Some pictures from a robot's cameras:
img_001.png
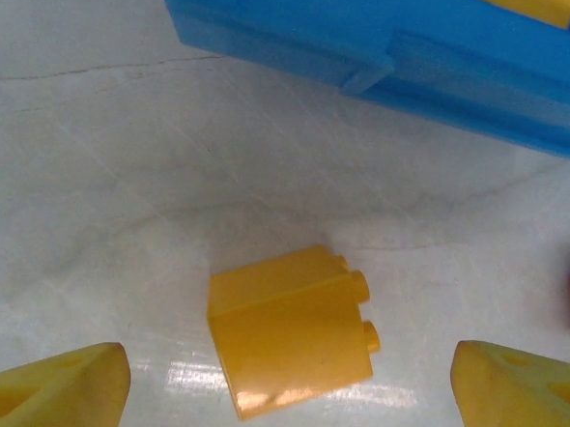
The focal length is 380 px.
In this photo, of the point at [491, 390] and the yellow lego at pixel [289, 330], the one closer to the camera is the point at [491, 390].
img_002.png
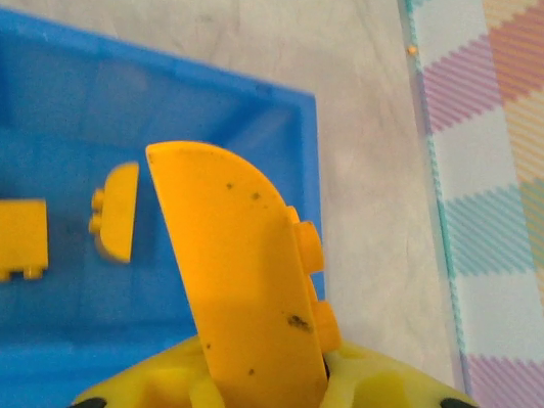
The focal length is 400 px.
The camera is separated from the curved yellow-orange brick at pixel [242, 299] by 6.6 cm.
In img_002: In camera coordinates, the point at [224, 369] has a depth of 6.7 cm.
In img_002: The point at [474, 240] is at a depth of 44.8 cm.
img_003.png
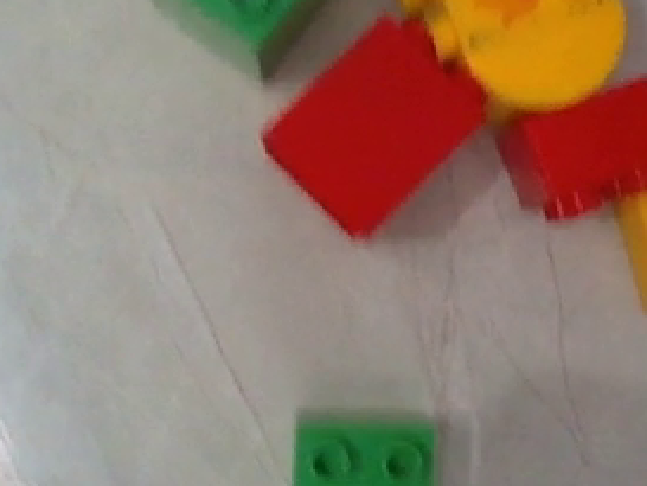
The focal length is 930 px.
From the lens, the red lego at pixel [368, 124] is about 20.0 cm away.
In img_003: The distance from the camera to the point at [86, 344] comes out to 22.8 cm.
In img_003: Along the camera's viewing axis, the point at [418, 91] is 20.0 cm out.
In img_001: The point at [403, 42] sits 6.7 cm from the camera.
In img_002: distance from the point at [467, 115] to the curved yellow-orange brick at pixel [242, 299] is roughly 47.3 cm
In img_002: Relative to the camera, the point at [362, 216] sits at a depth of 39.9 cm.
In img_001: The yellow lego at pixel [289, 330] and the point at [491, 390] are 4.7 cm apart.
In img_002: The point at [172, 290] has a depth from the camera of 28.7 cm.
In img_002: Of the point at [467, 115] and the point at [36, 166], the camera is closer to the point at [36, 166].
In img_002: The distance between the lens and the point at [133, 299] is 27.4 cm.
